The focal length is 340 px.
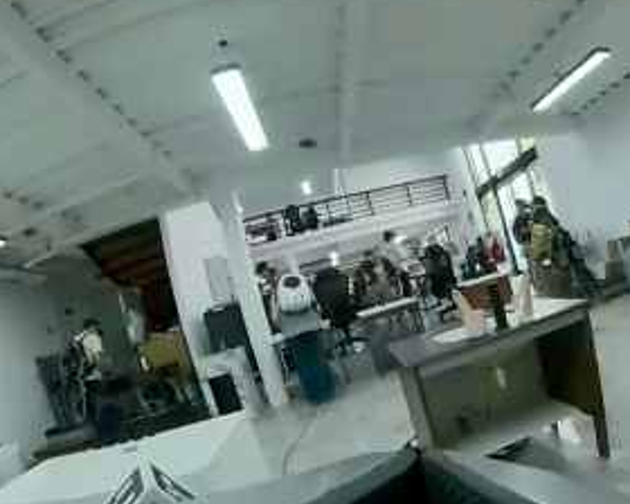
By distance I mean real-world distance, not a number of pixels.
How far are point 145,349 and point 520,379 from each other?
13.353 ft

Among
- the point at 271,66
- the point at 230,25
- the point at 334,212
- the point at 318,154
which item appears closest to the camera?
the point at 230,25

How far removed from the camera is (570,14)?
6.590 ft

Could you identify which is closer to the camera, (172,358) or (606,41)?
(606,41)

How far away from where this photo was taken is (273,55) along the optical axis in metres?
2.448

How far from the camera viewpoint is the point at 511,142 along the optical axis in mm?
4121

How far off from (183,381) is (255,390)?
3.184 ft

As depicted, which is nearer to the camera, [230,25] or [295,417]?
[230,25]

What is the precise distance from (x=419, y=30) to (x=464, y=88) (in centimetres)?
117.0

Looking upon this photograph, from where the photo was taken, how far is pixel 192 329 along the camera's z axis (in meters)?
4.299

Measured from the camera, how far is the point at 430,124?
3956mm

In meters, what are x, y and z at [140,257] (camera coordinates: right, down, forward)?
(-2.430, 0.044, 4.813)

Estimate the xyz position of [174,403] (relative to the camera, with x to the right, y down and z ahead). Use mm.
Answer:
(-1799, 1780, 4026)

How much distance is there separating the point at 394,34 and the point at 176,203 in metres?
3.019

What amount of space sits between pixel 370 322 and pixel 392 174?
2027 mm

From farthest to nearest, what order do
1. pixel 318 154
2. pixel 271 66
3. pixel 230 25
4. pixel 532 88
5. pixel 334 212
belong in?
pixel 334 212 > pixel 318 154 > pixel 532 88 > pixel 271 66 > pixel 230 25

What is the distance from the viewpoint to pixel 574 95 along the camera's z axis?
3.350 m

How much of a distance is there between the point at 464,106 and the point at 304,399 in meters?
3.787

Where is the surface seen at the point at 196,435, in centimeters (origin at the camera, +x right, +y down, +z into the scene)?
(-63.5, 88.6, 161.3)

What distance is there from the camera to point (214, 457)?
1.254 metres

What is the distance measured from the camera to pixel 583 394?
106.0 centimetres

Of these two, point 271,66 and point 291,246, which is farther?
point 291,246

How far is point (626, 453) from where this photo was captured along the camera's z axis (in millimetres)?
877
